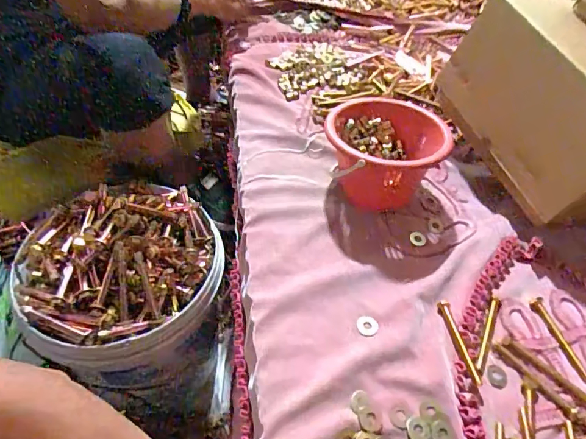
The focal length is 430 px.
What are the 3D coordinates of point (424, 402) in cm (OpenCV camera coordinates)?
(14.3, 19.7, 47.1)

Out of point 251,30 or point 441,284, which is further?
point 251,30

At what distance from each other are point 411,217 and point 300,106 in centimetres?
30.4

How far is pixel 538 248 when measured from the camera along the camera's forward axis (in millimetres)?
607

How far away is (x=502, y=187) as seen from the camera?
0.737 m

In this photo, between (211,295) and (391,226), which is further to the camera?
(211,295)

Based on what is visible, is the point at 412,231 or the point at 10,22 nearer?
the point at 412,231

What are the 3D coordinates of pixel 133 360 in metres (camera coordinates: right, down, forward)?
(-0.232, 0.204, 0.643)

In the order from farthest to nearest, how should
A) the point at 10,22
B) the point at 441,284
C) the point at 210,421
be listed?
1. the point at 210,421
2. the point at 10,22
3. the point at 441,284

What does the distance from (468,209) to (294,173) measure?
0.281m

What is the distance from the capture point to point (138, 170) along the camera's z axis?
960mm

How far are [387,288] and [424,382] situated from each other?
117 millimetres

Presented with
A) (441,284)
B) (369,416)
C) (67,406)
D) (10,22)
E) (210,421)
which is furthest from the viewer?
(210,421)

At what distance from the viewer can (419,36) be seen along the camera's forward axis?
39.06 inches

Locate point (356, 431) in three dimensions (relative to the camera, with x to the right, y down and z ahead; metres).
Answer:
(0.066, 0.216, 0.448)

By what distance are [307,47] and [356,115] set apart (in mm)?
330

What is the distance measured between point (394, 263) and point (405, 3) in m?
0.850

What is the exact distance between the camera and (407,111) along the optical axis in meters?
0.665

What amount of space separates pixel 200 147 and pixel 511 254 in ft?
2.190

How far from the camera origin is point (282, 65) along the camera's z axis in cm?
86.5

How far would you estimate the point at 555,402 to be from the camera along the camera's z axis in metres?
0.480

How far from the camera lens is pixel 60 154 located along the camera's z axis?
2.987 ft

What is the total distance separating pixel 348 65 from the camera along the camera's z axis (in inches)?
35.03
